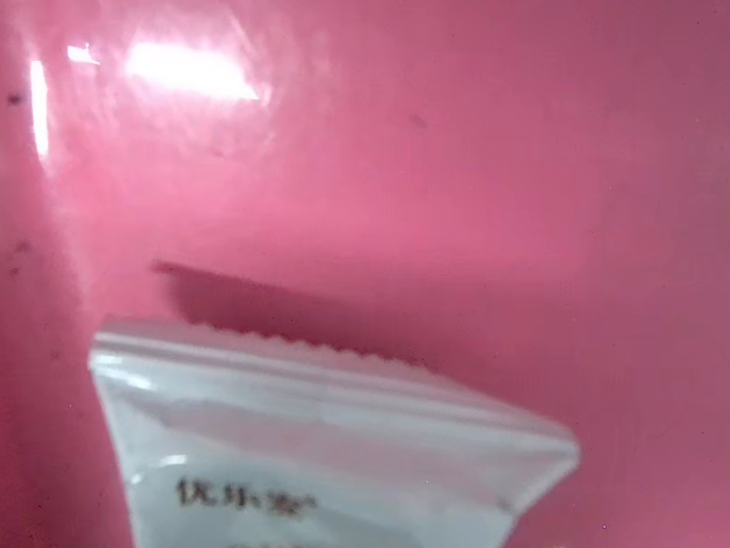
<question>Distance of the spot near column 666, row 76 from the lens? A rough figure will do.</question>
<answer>0.07 meters</answer>
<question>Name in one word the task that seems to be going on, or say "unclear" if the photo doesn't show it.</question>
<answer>Unclear</answer>
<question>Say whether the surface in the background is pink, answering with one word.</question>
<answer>Yes</answer>
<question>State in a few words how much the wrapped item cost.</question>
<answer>Can't tell from the photo</answer>
